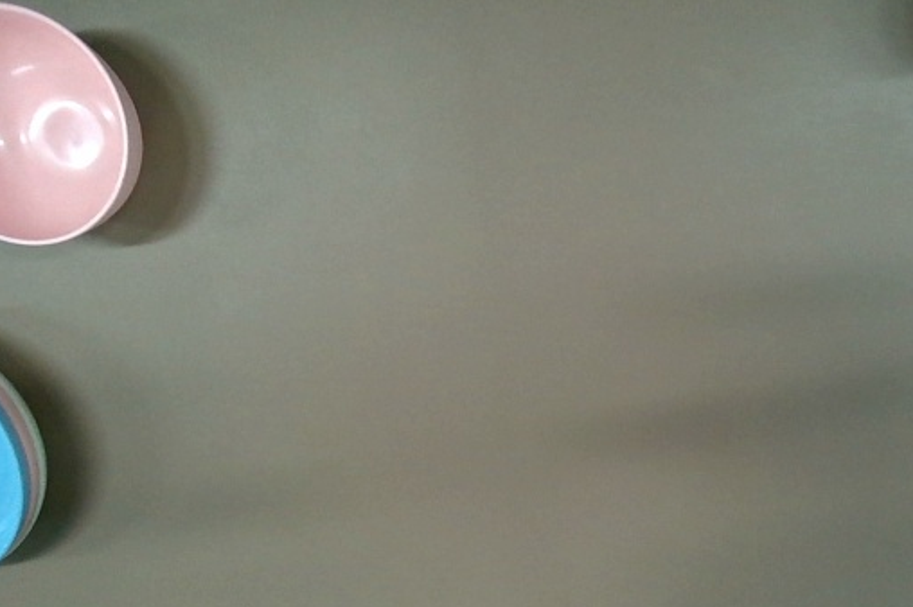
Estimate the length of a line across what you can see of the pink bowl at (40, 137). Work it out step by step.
Actual span ≈ 13.4 cm
Edge pixels: (40, 15), (40, 243)
Span in the image = 243 - 15 = 228 px
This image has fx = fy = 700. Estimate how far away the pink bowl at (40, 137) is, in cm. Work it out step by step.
Depth = focal length · actual span / span in the image = 700 · 13.4 / 228 = 41.1 cm
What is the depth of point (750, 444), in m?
0.513
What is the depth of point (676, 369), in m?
0.498
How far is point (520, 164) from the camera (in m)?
0.464
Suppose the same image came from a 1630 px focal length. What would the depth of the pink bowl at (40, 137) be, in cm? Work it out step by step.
Depth = focal length · actual span / span in the image = 1630 · 13.4 / 228 = 95.8 cm
